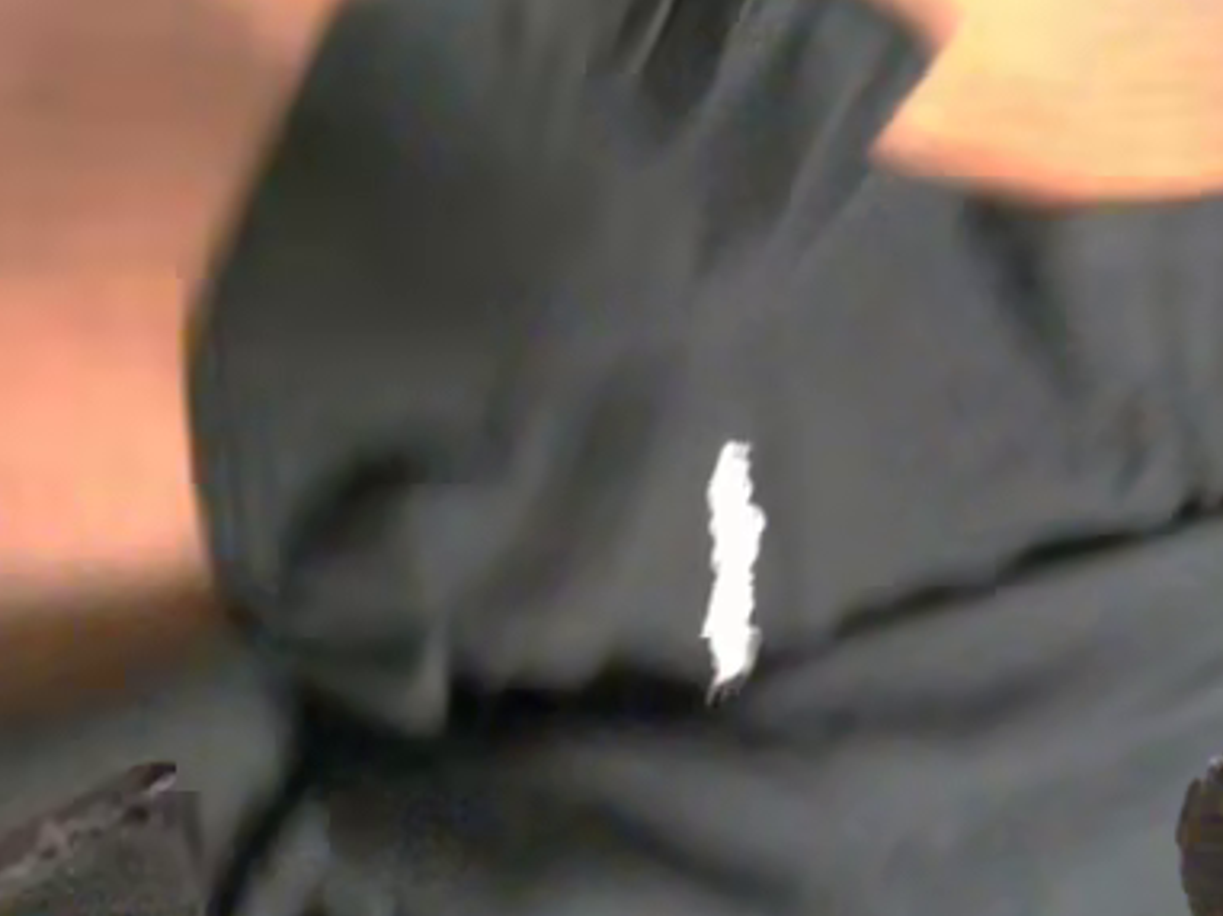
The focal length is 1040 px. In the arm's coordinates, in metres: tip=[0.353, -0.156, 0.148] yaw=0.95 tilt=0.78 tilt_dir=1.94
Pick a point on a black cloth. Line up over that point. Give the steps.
Black cloth: at (1109, 350)
Where the gripper would land: (350, 698)
Offset right in the picture: about 0.249 m
Offset up in the picture: about 0.113 m
Picture right, in the arm's axes = (cos(yaw), sin(yaw)) = (cos(0.95), sin(0.95)) = (0.582, 0.813)
Picture up, in the arm's axes = (-sin(yaw), cos(yaw)) = (-0.813, 0.582)
Move = offset right * picture right + offset up * picture up = 0.249 * (0.582, 0.813) + 0.113 * (-0.813, 0.582) = (0.053, 0.268) m
Goal = tip + move = (0.353, -0.156) + (0.053, 0.268) = (0.406, 0.112) m
Length of the move = sqrt(0.053^2 + 0.268^2) = 0.273 m
Already lined up (within 0.02 m)? 0.273 >= 0.02, so no
